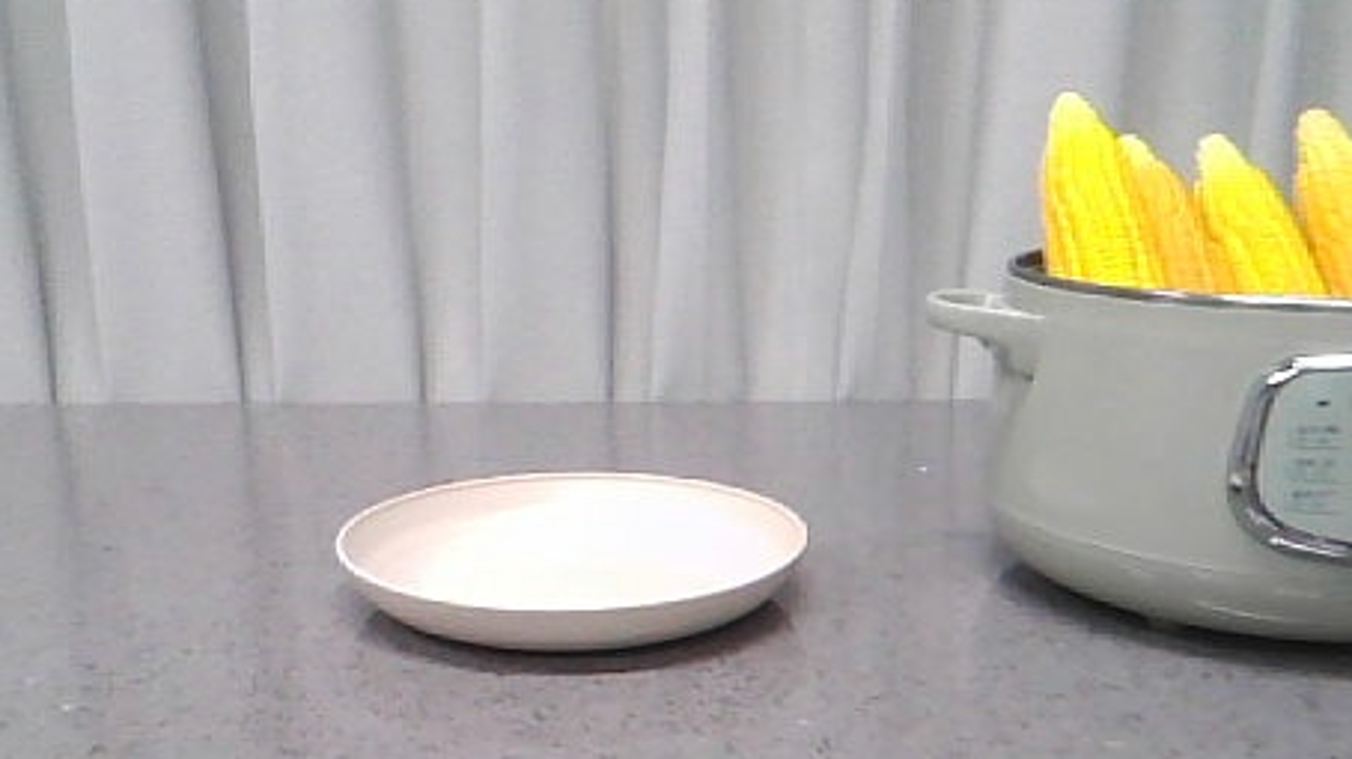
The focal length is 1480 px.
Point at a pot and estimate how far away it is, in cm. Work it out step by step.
Pixel: (1317, 471)
Opposite edges: (1298, 299), (1298, 638)
Size in pixels = 638 - 299 = 339 px
Real size ≈ 12.2 cm
Depth = focal length × real size / size in pixels = 1480 × 12.2 / 339 = 53.3 cm
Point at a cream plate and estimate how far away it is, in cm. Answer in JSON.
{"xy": [525, 561], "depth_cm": 64.2}
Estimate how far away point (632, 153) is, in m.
0.985
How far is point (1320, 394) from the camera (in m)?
0.506
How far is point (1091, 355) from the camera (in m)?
0.556
